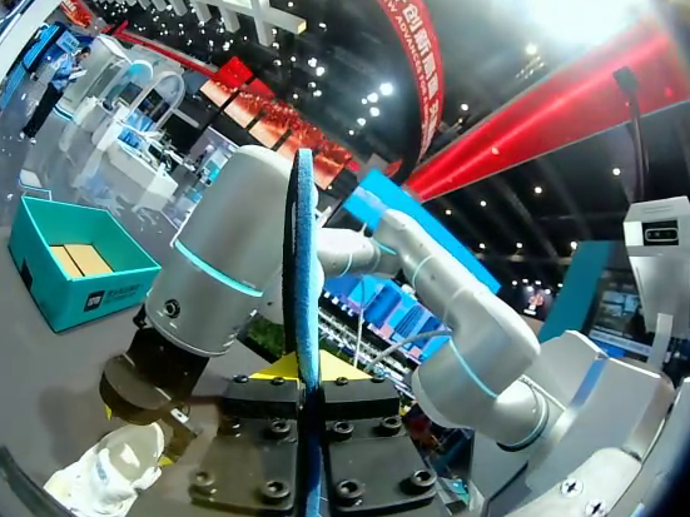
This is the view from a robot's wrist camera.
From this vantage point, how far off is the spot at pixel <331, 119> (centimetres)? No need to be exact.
578
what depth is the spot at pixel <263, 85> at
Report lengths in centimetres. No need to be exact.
540
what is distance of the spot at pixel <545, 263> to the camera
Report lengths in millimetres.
5128
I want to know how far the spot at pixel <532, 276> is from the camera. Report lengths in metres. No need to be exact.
5.68
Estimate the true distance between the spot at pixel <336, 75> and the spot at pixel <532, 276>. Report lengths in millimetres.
6700
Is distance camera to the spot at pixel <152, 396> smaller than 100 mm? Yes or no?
No.
